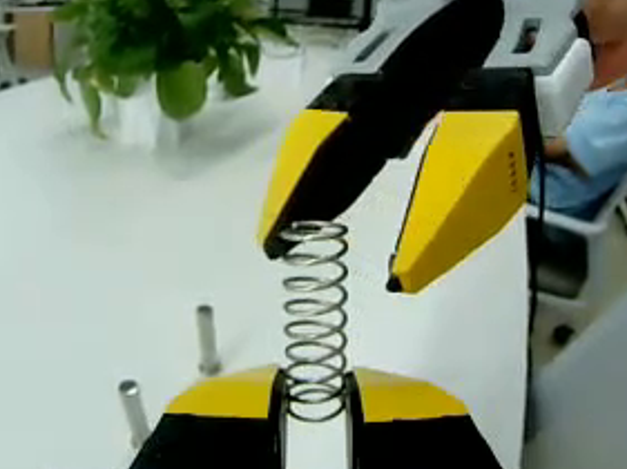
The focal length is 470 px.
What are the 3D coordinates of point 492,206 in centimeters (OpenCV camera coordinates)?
(4.4, -0.6, 11.1)

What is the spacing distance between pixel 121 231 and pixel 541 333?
1476 millimetres

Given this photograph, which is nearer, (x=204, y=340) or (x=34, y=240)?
(x=204, y=340)

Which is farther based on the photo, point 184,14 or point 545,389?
point 184,14

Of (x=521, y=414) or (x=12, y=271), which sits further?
(x=12, y=271)

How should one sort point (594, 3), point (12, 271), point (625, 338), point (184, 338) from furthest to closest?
point (12, 271), point (184, 338), point (625, 338), point (594, 3)

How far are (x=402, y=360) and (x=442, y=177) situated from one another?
0.283m

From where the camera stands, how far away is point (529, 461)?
0.293m

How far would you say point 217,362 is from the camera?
343mm

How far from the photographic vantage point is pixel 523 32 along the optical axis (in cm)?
12.9

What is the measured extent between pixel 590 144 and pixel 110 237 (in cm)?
93.8

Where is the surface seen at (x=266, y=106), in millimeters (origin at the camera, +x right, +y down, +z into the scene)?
(-98, -267, 960)

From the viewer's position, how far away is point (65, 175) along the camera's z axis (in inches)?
23.38

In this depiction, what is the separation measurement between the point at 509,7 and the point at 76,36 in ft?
2.376

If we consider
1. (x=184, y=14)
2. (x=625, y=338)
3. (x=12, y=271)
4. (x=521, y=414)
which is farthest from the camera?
(x=184, y=14)

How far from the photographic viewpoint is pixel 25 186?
0.555 metres

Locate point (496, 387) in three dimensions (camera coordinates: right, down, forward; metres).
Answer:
(0.140, 0.122, 0.336)

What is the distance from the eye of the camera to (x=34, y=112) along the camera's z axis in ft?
2.721

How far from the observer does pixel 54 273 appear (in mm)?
409

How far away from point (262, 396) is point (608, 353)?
28.5 centimetres

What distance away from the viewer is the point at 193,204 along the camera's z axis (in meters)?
0.560

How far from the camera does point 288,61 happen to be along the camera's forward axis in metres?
1.448

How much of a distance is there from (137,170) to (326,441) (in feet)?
1.577
